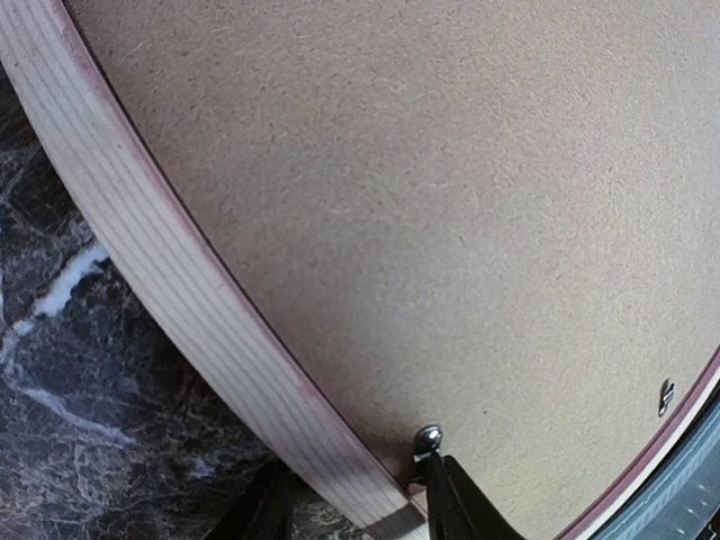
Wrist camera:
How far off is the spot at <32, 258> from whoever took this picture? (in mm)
67 mm
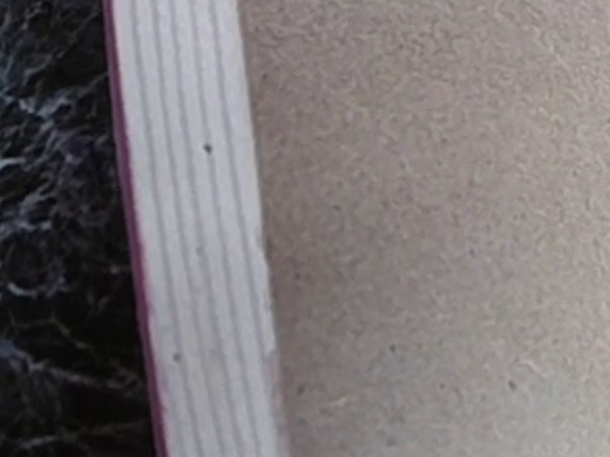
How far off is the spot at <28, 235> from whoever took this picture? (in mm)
91 mm
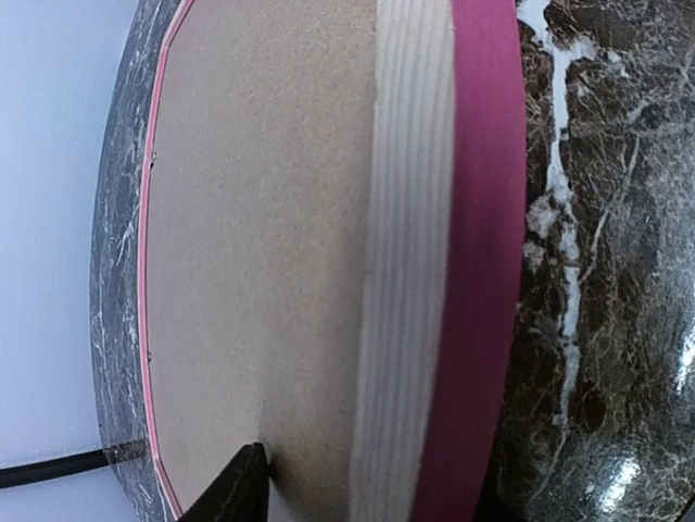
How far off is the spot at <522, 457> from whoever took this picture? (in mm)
118 mm
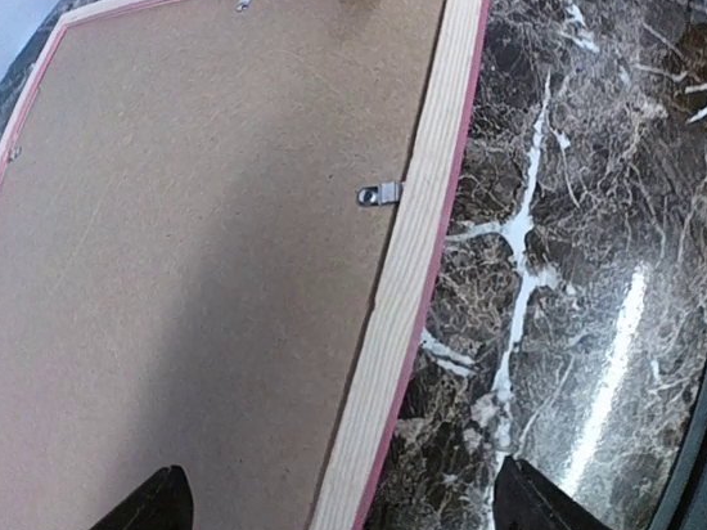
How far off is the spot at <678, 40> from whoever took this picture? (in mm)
205 mm
